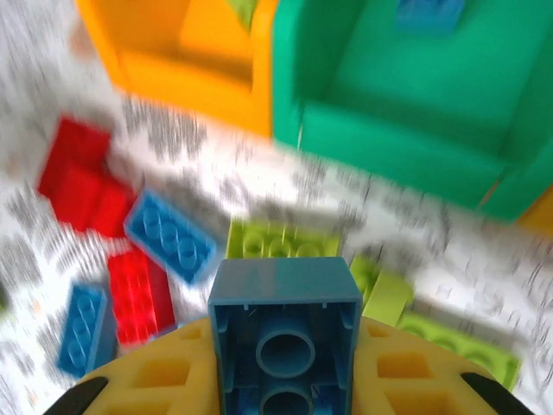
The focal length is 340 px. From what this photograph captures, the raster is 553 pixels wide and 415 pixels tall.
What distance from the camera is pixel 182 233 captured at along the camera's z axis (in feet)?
0.693

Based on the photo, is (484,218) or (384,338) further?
(484,218)

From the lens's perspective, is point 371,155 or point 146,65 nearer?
point 371,155

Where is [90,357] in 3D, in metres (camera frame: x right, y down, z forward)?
(-0.129, 0.102, 0.227)

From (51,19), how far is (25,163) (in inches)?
4.95

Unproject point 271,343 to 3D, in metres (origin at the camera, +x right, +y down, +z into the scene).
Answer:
(-0.002, 0.034, 0.083)

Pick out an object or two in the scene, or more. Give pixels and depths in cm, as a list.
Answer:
- small blue studded plastic brick [286, 297]: 6.9 cm

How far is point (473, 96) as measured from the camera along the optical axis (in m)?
0.180

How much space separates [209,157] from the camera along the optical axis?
0.231m

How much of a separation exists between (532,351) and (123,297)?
238 mm

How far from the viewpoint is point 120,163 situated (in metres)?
0.254

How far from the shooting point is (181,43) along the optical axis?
0.239 m

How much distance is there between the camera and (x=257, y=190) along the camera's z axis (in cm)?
21.8

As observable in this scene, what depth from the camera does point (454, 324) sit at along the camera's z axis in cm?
17.9

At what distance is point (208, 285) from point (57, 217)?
115 mm

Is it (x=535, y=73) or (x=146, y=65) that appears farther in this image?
(x=146, y=65)

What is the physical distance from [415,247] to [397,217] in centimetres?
1.9

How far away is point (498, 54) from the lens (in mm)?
177
